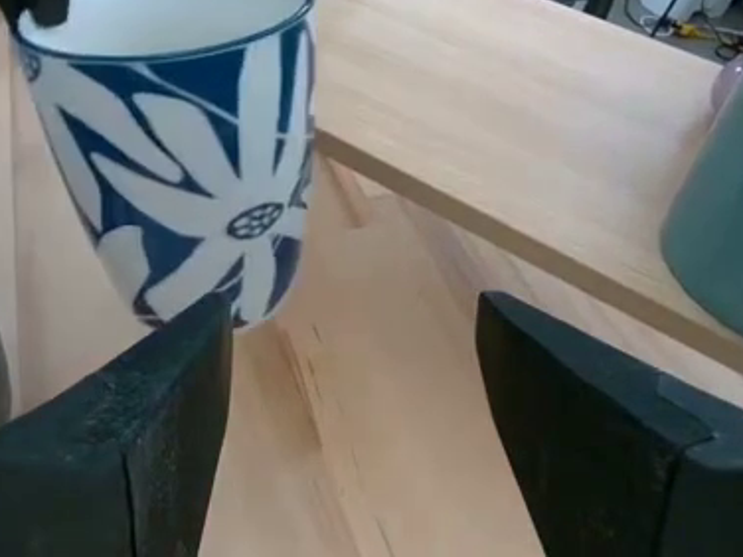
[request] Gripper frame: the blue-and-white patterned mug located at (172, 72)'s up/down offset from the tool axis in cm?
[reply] Should be 3.1 cm up.
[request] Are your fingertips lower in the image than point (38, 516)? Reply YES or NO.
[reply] NO.
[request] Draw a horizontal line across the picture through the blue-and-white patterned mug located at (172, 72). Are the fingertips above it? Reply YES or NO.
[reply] NO.
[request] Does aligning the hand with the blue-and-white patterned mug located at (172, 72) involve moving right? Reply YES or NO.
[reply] NO
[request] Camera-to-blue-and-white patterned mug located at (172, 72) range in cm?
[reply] About 15.5 cm.
